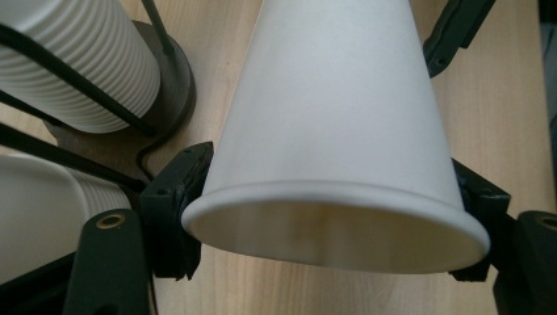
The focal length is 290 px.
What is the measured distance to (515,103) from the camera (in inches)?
8.94

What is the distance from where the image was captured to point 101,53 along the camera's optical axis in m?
0.14

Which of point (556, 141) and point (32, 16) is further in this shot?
point (556, 141)

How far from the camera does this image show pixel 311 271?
190 millimetres

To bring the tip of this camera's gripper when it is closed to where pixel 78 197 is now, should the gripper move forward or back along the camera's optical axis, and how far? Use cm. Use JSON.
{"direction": "forward", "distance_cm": 2.3}

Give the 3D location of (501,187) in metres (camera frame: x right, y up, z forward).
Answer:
(0.165, -0.022, 0.210)

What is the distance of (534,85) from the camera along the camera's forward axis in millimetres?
231

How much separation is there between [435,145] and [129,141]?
19.0 cm

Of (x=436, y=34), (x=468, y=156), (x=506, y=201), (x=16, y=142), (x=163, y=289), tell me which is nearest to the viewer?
(x=506, y=201)

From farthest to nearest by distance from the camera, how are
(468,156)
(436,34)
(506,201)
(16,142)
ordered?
(468,156)
(436,34)
(16,142)
(506,201)

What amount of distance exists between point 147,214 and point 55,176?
10.3cm

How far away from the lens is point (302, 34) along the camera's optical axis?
0.07 metres

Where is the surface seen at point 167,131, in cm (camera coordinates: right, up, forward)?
(-7.7, 1.8, 19.8)

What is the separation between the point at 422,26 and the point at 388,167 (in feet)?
0.80

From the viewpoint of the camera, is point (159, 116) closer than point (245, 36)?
Yes

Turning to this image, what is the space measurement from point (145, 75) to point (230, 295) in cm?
15.2

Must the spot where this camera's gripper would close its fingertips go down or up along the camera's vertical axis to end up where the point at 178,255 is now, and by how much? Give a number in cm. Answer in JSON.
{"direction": "down", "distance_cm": 2.0}

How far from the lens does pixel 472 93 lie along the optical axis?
0.23 meters

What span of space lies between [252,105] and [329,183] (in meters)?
0.03

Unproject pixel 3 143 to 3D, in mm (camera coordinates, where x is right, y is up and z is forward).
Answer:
(-88, 4, 91)

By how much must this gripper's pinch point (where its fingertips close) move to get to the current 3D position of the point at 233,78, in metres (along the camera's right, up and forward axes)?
(-0.045, 0.064, 0.109)

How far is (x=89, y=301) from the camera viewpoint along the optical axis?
0.04 meters

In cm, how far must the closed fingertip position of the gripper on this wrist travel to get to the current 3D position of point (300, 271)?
10.8

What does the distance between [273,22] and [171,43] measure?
0.17m

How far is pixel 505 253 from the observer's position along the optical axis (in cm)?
6.2

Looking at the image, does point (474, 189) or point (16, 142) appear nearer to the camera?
point (474, 189)

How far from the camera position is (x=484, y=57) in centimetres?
23.6
